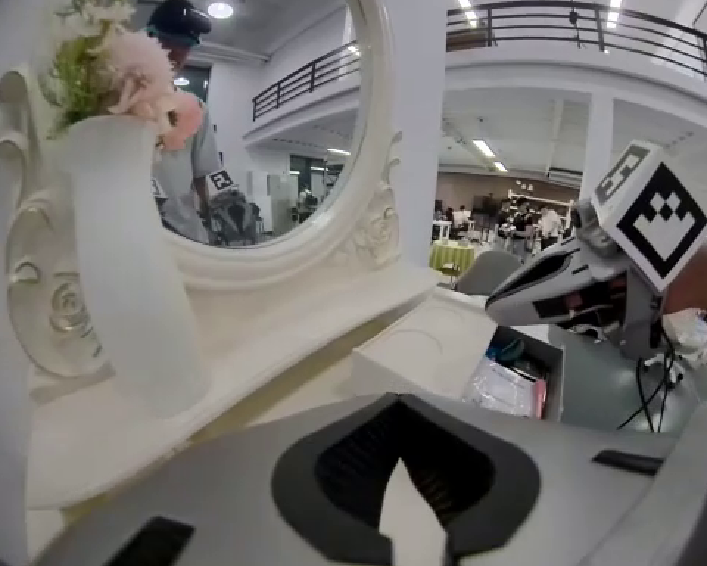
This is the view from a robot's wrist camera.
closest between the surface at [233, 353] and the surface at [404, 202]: surface at [233, 353]
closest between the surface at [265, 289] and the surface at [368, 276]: surface at [265, 289]
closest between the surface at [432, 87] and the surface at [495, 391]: surface at [495, 391]
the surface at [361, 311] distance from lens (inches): 14.2
